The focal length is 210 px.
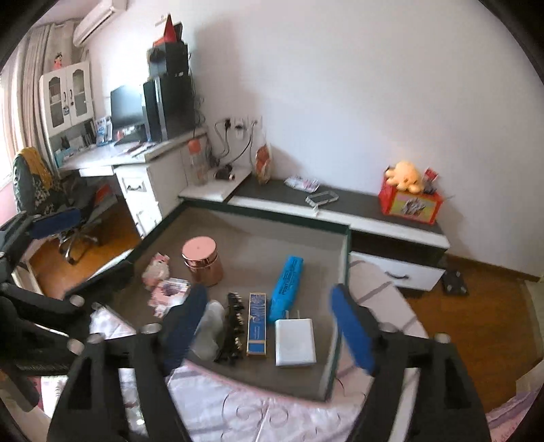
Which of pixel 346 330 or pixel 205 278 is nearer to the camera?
pixel 346 330

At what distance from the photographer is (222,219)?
347 millimetres

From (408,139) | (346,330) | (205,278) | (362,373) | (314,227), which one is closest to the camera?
(346,330)

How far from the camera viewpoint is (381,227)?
2.841ft

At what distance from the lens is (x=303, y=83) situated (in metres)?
0.87

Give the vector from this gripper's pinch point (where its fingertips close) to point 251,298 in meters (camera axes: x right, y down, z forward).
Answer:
(-0.020, 0.040, 0.110)

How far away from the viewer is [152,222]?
1.05m

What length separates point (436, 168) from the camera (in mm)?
867

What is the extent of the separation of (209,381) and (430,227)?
115.4cm

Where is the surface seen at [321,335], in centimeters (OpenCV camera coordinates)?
(6.1, 11.6, 21.2)

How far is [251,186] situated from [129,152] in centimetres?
72.2

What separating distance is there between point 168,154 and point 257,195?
52.2 centimetres

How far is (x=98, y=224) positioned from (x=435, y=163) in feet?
9.19

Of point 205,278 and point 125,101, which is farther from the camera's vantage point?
point 125,101

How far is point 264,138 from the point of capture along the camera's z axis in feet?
3.68

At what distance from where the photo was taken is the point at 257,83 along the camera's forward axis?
93.1 centimetres

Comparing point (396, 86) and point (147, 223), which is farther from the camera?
point (147, 223)

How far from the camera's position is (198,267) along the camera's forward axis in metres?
0.25

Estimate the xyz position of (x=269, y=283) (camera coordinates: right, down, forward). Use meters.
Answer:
(0.002, 0.066, 0.274)

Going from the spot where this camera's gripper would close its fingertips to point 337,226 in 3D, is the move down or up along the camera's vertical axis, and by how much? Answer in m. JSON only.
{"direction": "up", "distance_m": 0.046}

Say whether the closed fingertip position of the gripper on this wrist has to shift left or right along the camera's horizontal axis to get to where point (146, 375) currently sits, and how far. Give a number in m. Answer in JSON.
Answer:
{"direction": "left", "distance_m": 0.040}

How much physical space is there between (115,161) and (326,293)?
3.796ft

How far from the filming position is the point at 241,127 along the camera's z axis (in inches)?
43.64

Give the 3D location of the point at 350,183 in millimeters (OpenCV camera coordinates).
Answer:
(478, -289, 1126)

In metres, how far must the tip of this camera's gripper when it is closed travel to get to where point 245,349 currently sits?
0.11

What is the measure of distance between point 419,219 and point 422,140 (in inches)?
17.15

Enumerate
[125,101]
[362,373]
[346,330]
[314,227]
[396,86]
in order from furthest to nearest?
[125,101] → [396,86] → [314,227] → [362,373] → [346,330]
